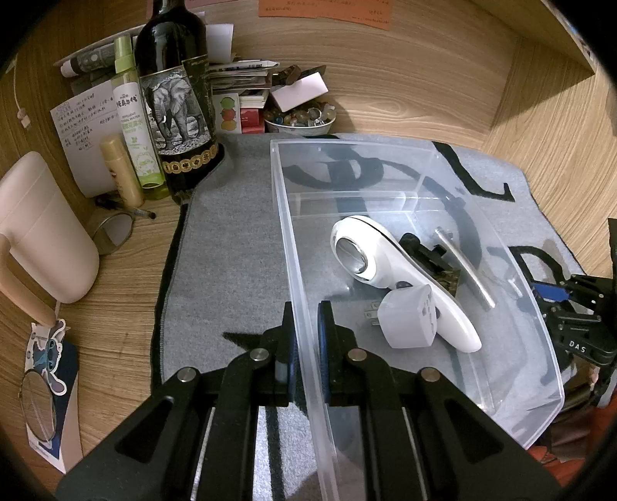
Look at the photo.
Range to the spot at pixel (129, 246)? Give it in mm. 210 millimeters
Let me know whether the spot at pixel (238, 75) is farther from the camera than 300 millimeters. no
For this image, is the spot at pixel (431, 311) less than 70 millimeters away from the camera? no
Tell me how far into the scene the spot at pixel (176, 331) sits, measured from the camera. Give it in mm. 155 millimeters
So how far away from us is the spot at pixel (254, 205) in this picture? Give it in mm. 237 millimeters
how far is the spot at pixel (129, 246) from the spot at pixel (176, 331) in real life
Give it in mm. 131 millimeters
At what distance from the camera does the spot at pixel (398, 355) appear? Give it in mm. 156 millimeters
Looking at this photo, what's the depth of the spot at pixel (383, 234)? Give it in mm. 168 millimeters
